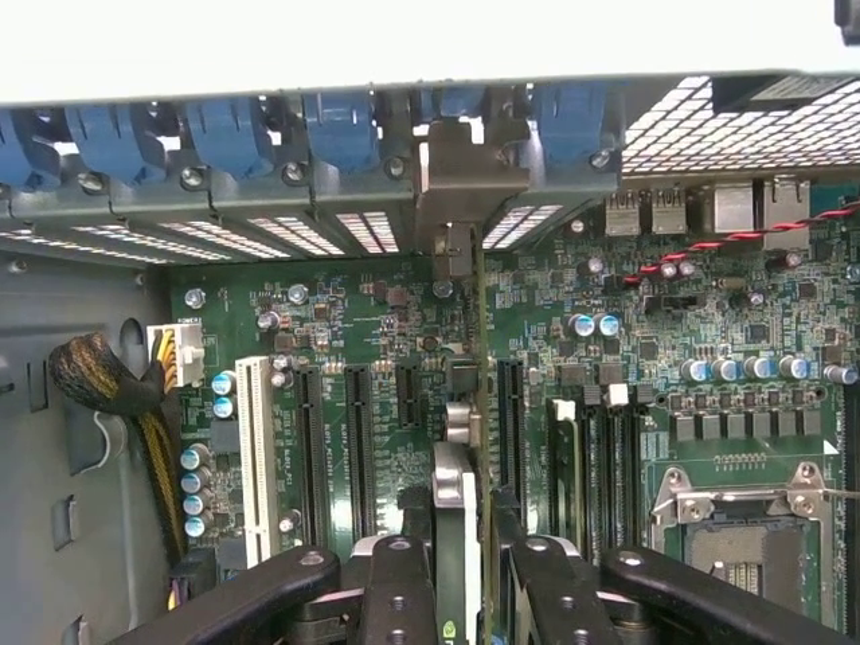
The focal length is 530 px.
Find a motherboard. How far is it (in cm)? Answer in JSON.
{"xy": [667, 406], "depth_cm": 21.8}
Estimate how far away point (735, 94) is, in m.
0.084
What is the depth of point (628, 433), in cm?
21.5
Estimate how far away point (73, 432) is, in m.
0.163
